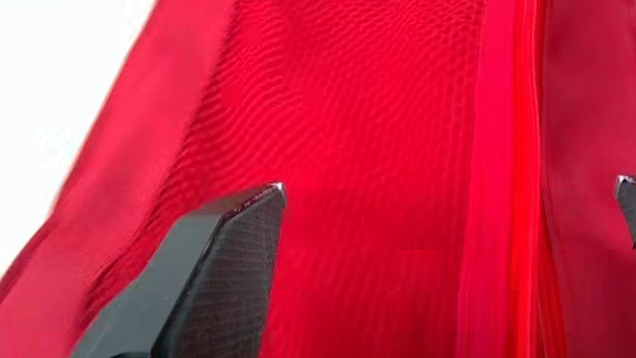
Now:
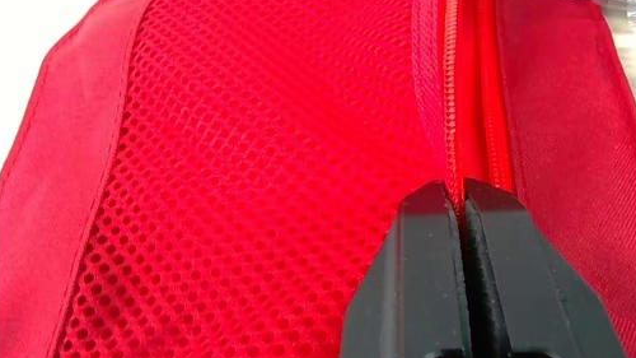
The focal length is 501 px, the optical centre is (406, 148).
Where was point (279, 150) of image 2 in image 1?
[365, 68]
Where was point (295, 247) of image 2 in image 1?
[371, 139]
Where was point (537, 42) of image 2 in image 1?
[583, 22]
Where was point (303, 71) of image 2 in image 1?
[391, 12]
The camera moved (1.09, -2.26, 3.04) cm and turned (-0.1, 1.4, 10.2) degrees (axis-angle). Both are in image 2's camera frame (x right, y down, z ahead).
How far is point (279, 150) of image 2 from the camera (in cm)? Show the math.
Match in image 1: (365, 68)
Lens distortion: small
Without the rotation = (365, 68) rotated by (0.1, -1.4, -10.2) degrees = (339, 77)
Disparity in y = 77 − 150 = -73 px
Pixels from centre = 77 − 148 = -71 px
Depth = (focal length × move down − pixels from centre × move ahead) / disparity = (501 × (-2.26) − (-71) × 3.04) / (-73) = (-1132.26 − (-215.84)) / (-73) = -916.42 / (-73) = 12.6 cm
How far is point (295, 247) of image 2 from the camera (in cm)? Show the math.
Match in image 1: (371, 139)
Lens distortion: small
Without the rotation = (371, 139) rotated by (0.1, -1.4, -10.2) degrees = (358, 146)
Disparity in y = 146 − 247 = -101 px
Pixels from centre = 146 − 148 = -2 px
Depth = (focal length × move down − pixels from centre × move ahead) / disparity = (501 × (-2.26) − (-2) × 3.04) / (-101) = (-1132.26 − (-6.08)) / (-101) = -1126.18 / (-101) = 11.2 cm
